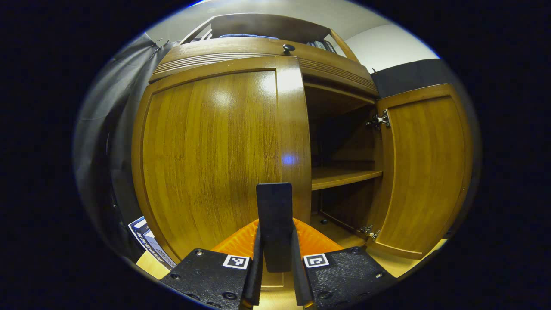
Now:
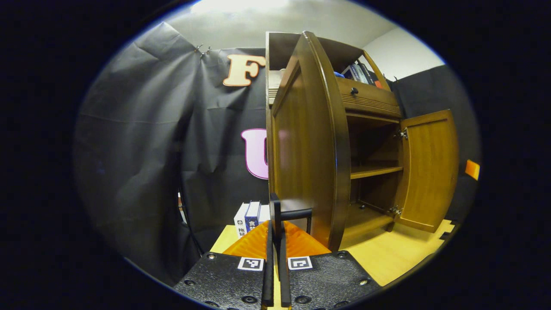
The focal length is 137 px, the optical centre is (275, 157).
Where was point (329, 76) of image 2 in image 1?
moved
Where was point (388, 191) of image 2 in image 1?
[359, 209]
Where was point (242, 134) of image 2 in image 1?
hidden
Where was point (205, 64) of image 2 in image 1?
[156, 57]
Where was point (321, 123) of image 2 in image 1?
moved
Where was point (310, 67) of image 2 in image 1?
moved
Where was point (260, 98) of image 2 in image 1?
hidden
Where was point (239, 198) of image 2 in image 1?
hidden
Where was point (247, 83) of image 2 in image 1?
hidden
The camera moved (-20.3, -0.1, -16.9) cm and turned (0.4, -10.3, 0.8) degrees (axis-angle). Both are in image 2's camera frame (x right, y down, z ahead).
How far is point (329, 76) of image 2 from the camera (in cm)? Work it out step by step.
Same point in image 1: it moved, so can't triangulate
Estimated depth ~ 9.7 cm
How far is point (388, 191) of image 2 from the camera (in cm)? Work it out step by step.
Same point in image 1: (359, 209)
Lens distortion: too large to triangulate
Estimated depth ~ 46.6 cm
